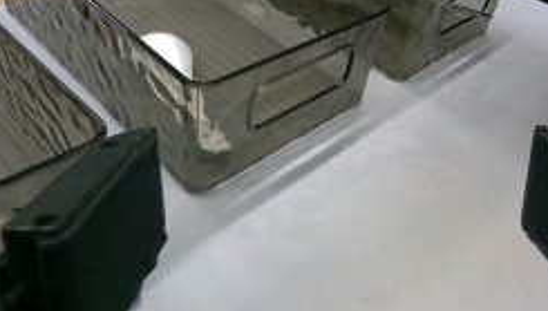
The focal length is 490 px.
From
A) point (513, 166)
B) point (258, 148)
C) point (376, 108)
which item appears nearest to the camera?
point (258, 148)

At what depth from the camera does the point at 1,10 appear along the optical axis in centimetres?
38.5

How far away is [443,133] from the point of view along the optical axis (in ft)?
1.092

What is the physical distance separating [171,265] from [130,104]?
96 mm

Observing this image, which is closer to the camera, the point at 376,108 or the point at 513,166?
the point at 513,166

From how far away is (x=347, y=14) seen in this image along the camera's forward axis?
0.324 metres

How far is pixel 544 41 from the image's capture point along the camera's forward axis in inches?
17.60

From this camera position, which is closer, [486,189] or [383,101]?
[486,189]

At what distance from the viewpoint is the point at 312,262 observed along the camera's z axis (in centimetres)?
24.8

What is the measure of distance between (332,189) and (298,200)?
22 millimetres

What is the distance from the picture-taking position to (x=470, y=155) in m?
0.319

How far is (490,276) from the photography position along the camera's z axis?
25.1 centimetres

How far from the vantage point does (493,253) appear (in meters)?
0.261

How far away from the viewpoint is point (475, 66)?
1.322ft

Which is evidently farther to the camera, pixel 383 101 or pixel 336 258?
pixel 383 101

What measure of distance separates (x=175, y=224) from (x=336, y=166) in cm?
10.3

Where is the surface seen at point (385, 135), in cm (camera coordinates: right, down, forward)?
(7.6, -1.4, 32.5)

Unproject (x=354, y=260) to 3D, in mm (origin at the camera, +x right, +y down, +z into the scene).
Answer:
(42, 53, 251)

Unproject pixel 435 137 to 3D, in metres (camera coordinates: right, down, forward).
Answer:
(0.112, -0.012, 0.329)

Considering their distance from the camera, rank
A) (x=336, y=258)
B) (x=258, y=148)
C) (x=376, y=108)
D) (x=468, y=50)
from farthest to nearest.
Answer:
(x=468, y=50), (x=376, y=108), (x=258, y=148), (x=336, y=258)

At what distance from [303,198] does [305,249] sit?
0.034 m

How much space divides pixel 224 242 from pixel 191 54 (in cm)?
15.4
